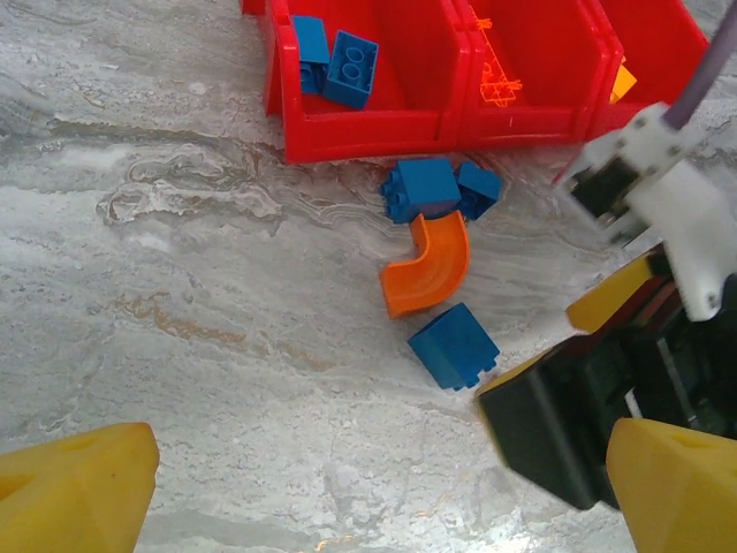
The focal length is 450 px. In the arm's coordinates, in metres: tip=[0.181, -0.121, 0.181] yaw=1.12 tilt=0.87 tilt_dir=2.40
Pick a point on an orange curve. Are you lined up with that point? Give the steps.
Orange curve: at (416, 285)
Where the gripper would land if lowered straight down: (281, 451)
Offset right in the image ≈ 0.077 m
Offset up in the image ≈ 0.100 m
Image right, in the arm's axes = (cos(yaw), sin(yaw)) = (cos(1.12), sin(1.12)) = (0.436, 0.900)
Image up, in the arm's axes = (-sin(yaw), cos(yaw)) = (-0.900, 0.436)
Move = offset right × image right + offset up × image up = 0.077 × (0.436, 0.900) + 0.100 × (-0.900, 0.436) = (-0.056, 0.113) m
Target = tip + move = (0.181, -0.121) + (-0.056, 0.113) = (0.125, -0.008) m
Distance to move = √((-0.056)² + 0.113²) = 0.126 m
Lined up (within 0.02 m)? 0.126 ≥ 0.02, so no
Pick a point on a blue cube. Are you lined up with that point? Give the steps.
Blue cube: at (349, 83)
Where the gripper would land if lowered straight down: (281, 451)
Offset right in the image ≈ 0.027 m
Offset up in the image ≈ 0.241 m
Image right, in the arm's axes = (cos(yaw), sin(yaw)) = (cos(1.12), sin(1.12)) = (0.436, 0.900)
Image up, in the arm's axes = (-sin(yaw), cos(yaw)) = (-0.900, 0.436)
Move = offset right × image right + offset up × image up = 0.027 × (0.436, 0.900) + 0.241 × (-0.900, 0.436) = (-0.205, 0.129) m
Target = tip + move = (0.181, -0.121) + (-0.205, 0.129) = (-0.024, 0.008) m
Distance to move = √((-0.205)² + 0.129²) = 0.242 m
Lined up (within 0.02 m)? 0.242 ≥ 0.02, so no
